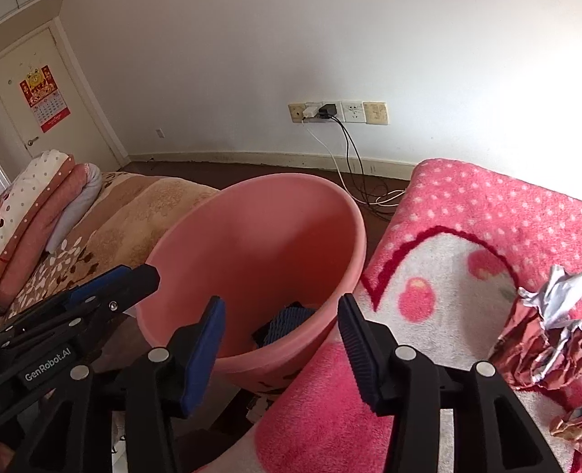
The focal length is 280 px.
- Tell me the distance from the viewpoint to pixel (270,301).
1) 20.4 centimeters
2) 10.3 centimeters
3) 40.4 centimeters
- 3
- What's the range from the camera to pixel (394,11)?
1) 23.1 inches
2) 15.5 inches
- 1
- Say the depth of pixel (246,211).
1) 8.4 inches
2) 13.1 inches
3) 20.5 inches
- 2
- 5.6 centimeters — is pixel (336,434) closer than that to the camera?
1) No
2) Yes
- 1
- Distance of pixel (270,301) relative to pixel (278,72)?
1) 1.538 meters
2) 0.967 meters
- 2
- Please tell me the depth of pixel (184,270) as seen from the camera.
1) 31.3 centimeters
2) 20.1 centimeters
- 1
